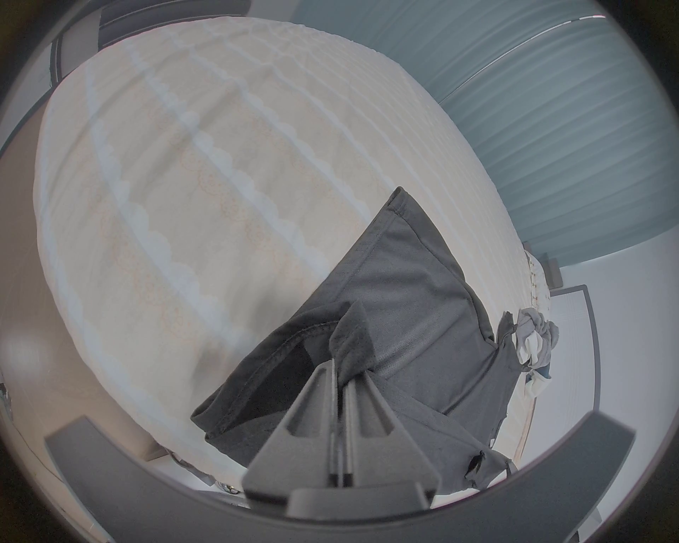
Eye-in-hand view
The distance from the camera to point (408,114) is 0.352 m.
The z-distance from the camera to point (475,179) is 0.521 m.
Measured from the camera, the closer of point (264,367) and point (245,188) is point (264,367).
